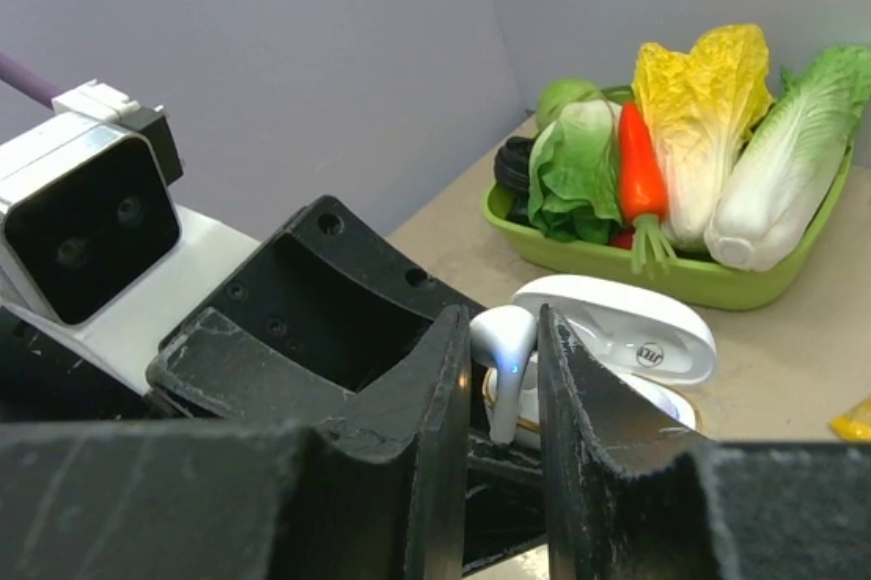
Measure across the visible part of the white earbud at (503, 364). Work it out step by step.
Real size ≈ 3.3 cm
Endpoints: (503, 307), (503, 444)
Size in pixels = 444 − 307 = 137 px
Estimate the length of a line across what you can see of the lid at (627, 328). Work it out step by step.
Real size ≈ 5.0 cm
Endpoints: (513, 297), (716, 352)
Size in pixels = √((716 − 513)² + (352 − 297)²) = 210 px
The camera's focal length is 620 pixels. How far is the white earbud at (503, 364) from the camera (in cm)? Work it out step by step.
Distance from the camera = focal length × real size / size in pixels = 620 × 3.3 / 137 = 14.9 cm
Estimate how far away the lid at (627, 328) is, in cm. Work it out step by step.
Distance from the camera = focal length × real size / size in pixels = 620 × 5.0 / 210 = 14.8 cm
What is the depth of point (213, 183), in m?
0.69
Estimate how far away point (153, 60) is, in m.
0.61
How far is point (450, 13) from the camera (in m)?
0.86
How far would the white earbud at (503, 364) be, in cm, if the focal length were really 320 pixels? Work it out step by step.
Distance from the camera = focal length × real size / size in pixels = 320 × 3.3 / 137 = 7.7 cm
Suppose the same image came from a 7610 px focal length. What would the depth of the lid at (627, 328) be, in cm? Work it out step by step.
Distance from the camera = focal length × real size / size in pixels = 7610 × 5.0 / 210 = 181.2 cm
